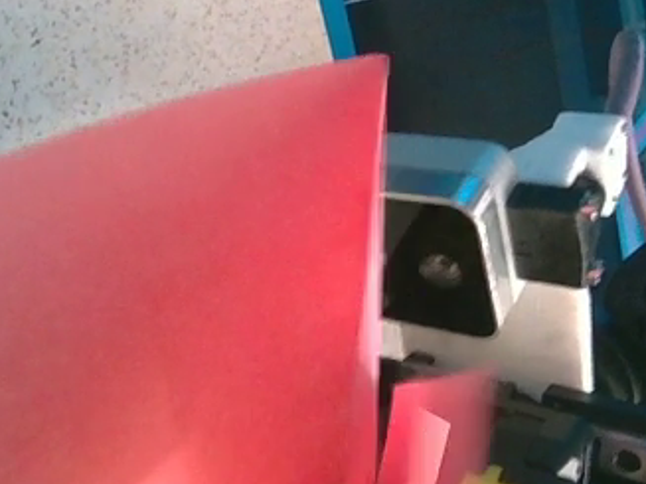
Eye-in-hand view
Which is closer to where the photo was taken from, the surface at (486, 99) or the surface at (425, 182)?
I'd say the surface at (425, 182).
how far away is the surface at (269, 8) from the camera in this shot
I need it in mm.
About 565 mm.
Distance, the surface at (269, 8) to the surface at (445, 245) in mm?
approx 436 mm
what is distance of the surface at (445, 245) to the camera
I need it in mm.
That's 169 mm.
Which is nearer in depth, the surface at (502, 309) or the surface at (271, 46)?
Closer: the surface at (502, 309)
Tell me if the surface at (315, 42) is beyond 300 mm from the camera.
Yes.
